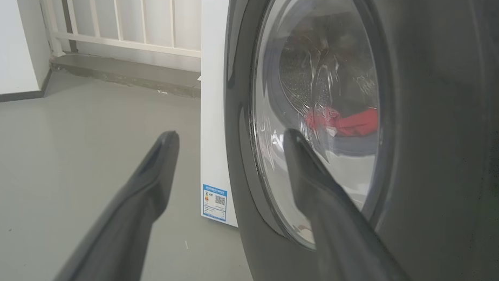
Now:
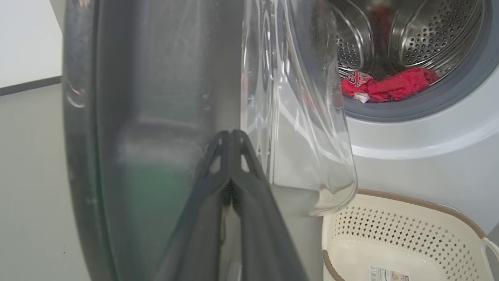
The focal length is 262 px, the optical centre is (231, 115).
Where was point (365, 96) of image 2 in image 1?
[334, 130]
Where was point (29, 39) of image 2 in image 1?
out of view
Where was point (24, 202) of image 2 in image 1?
out of view
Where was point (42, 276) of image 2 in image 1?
out of view
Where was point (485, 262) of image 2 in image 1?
out of view
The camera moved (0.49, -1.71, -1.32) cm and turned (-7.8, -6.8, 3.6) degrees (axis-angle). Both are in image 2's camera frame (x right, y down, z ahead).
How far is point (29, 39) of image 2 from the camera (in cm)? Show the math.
In image 1: out of view, so can't triangulate
Estimated depth ~ 142.1 cm
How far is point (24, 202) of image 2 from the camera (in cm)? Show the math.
In image 1: out of view, so can't triangulate
Estimated depth ~ 80.8 cm
